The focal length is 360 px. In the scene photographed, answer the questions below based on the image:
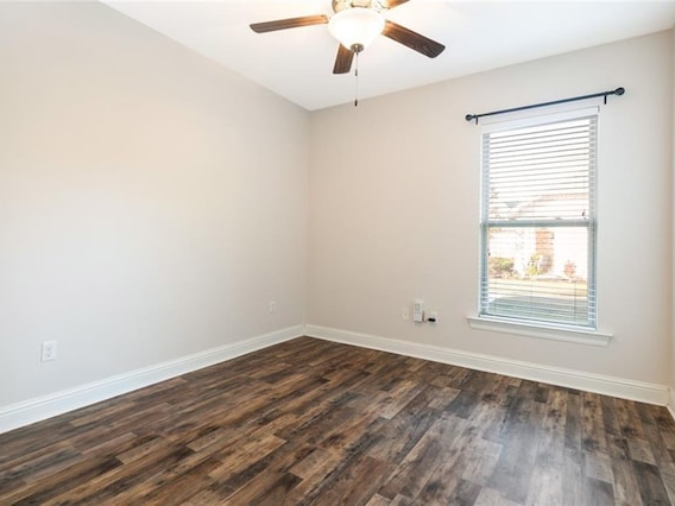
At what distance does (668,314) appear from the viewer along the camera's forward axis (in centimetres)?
250

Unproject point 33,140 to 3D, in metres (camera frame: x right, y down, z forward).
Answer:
(-1.83, -0.68, 2.24)

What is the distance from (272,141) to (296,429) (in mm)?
2887

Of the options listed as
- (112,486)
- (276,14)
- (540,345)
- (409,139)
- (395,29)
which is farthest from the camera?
(409,139)

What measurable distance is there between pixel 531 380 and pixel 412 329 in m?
1.13

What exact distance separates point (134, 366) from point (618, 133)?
160 inches

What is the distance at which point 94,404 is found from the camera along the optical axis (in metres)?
2.50

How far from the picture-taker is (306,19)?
2.09 m

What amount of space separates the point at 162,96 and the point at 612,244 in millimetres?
3665

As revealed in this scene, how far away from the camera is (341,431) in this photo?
2156 mm

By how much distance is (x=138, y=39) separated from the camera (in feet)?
8.89

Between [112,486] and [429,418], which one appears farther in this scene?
[429,418]

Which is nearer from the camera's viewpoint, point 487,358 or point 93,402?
point 93,402

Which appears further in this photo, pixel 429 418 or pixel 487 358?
pixel 487 358

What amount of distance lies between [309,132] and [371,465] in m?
3.64

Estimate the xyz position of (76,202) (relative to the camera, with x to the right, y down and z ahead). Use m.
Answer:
(-1.72, -0.33, 2.44)

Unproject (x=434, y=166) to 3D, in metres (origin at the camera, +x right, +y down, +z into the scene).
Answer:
(0.95, -0.84, 3.48)

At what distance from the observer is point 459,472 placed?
1.77m

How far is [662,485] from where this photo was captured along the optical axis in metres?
1.66

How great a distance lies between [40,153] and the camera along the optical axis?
7.44 feet

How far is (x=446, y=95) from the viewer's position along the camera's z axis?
342cm

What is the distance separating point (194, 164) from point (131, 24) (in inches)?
41.4

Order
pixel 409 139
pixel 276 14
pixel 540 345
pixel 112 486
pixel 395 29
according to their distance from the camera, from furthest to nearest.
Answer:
1. pixel 409 139
2. pixel 540 345
3. pixel 276 14
4. pixel 395 29
5. pixel 112 486
